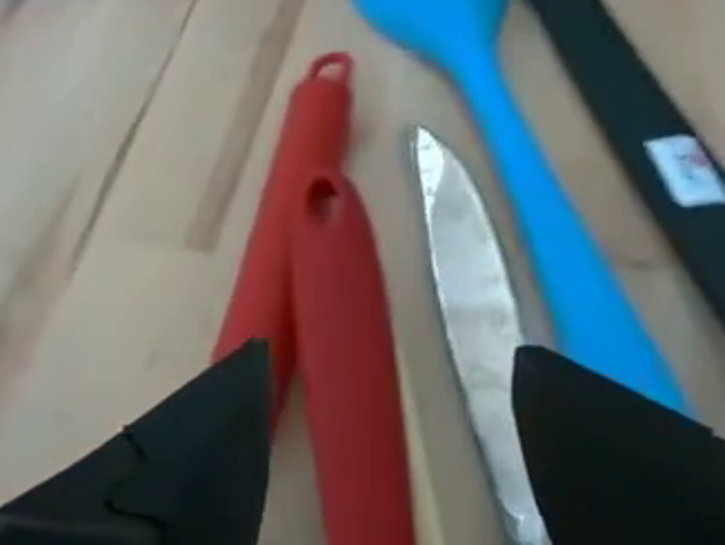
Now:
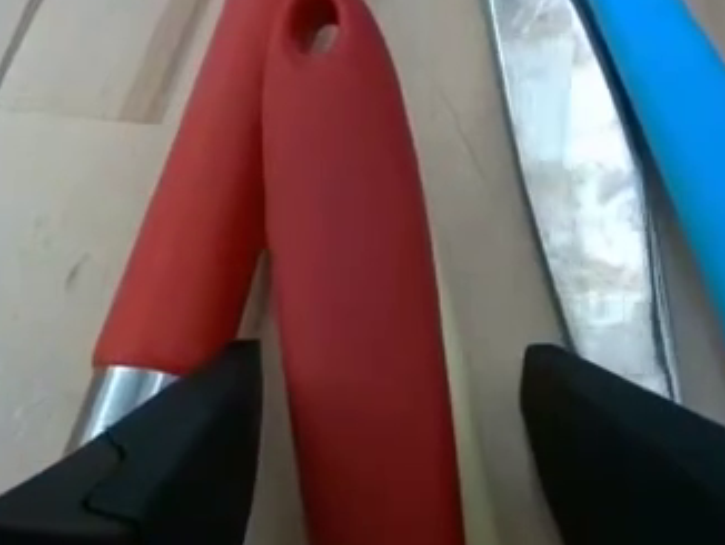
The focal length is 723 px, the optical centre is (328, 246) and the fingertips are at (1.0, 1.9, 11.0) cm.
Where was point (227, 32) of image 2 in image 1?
[268, 199]
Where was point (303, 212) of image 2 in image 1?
[318, 330]
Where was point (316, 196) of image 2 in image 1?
[326, 321]
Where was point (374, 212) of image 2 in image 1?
[354, 337]
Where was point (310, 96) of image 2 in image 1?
[321, 250]
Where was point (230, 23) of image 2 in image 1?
[269, 193]
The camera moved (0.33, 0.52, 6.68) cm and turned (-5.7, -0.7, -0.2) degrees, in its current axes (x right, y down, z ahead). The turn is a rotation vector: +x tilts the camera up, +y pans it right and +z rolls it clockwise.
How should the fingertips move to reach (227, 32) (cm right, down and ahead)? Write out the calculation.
Match in image 1: (268, 199)
Lens distortion: small
Without the rotation = (268, 199) rotated by (5.7, 0.7, 0.2) degrees = (277, 126)
Disparity in y = 126 - 32 = 94 px
Pixels from centre = 126 - 246 = -120 px
Depth = (focal length * move down - pixels from centre * move ahead) / disparity = (723 * 0.52 - (-120) * 6.68) / 94 = (375.96 - (-801.6)) / 94 = 1177.56 / 94 = 12.5 cm
Right of the camera = (x - centre x) * depth / focal length = (227 - 328) * 12.5 / 723 = -1.7 cm
Down from the camera = (y - centre y) * depth / focal length = (32 - 246) * 12.5 / 723 = -3.7 cm
Offset = (right, down, depth) - fingertips = (-1.7, -3.7, 12.5) - (1.0, 1.9, 11.0) = (-2.7, -5.6, 1.5) cm
If I closed now, would that point be between the fingertips? no
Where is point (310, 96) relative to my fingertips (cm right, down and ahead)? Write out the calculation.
Match in image 1: (321, 250)
Lens distortion: small
Without the rotation = (321, 250) rotated by (5.7, 0.7, 0.2) degrees = (330, 178)
Disparity in y = 178 - 96 = 82 px
Pixels from centre = 178 - 246 = -68 px
Depth = (focal length * move down - pixels from centre * move ahead) / disparity = (723 * 0.52 - (-68) * 6.68) / 82 = (375.96 - (-454.24)) / 82 = 830.2 / 82 = 10.1 cm
Right of the camera = (x - centre x) * depth / focal length = (310 - 328) * 10.1 / 723 = -0.3 cm
Down from the camera = (y - centre y) * depth / focal length = (96 - 246) * 10.1 / 723 = -2.1 cm
Offset = (right, down, depth) - fingertips = (-0.3, -2.1, 10.1) - (1.0, 1.9, 11.0) = (-1.3, -4.0, -0.9) cm
If I closed now, would that point be between the fingertips? no
